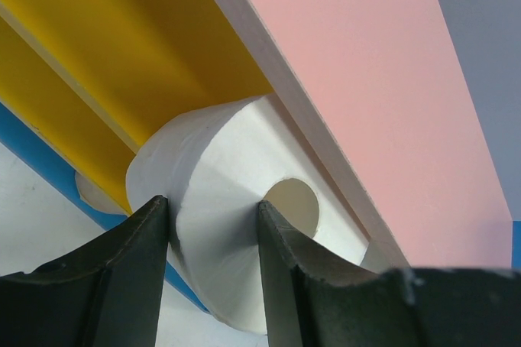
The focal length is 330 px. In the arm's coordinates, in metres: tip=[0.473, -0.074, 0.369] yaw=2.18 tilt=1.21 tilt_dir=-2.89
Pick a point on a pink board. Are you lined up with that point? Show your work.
Pink board: pixel (347, 39)
Where the gripper would land if lowered straight down: (213, 205)
Offset right in the picture ≈ 0.029 m
Offset up in the picture ≈ 0.071 m
Picture right, in the arm's axes = (cos(yaw), sin(yaw)) = (cos(2.18), sin(2.18)) = (-0.572, 0.820)
Picture up, in the arm's axes = (-sin(yaw), cos(yaw)) = (-0.820, -0.572)
Move = offset right × picture right + offset up × picture up = 0.029 × (-0.572, 0.820) + 0.071 × (-0.820, -0.572) = (-0.075, -0.017) m
Goal = tip + move = (0.473, -0.074) + (-0.075, -0.017) = (0.398, -0.091) m
Length of the move = √((-0.075)² + (-0.017)²) = 0.077 m
Lined up (within 0.02 m)? 0.077 ≥ 0.02, so no
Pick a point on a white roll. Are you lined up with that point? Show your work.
White roll: pixel (223, 159)
Where the gripper would land if lowered straight down: (213, 205)
Offset right in the picture ≈ -0.011 m (as if seen from straight overhead; perspective puts the point's pixel right of the landing spot)
Offset up in the picture ≈ 0.017 m
Picture right, in the arm's axes = (cos(yaw), sin(yaw)) = (cos(2.18), sin(2.18)) = (-0.572, 0.820)
Picture up, in the arm's axes = (-sin(yaw), cos(yaw)) = (-0.820, -0.572)
Move = offset right × picture right + offset up × picture up = -0.011 × (-0.572, 0.820) + 0.017 × (-0.820, -0.572) = (-0.008, -0.019) m
Goal = tip + move = (0.473, -0.074) + (-0.008, -0.019) = (0.465, -0.093) m
Length of the move = √((-0.008)² + (-0.019)²) = 0.021 m
Lined up (within 0.02 m)? 0.021 ≥ 0.02, so no
